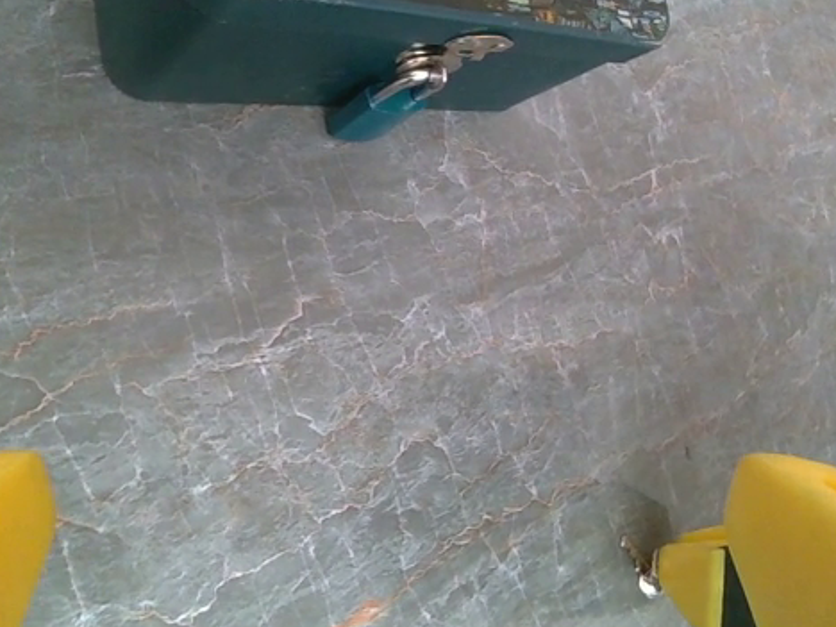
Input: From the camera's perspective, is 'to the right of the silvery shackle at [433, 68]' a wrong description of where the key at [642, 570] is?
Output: no
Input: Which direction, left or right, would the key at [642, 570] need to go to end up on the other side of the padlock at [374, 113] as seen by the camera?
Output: left
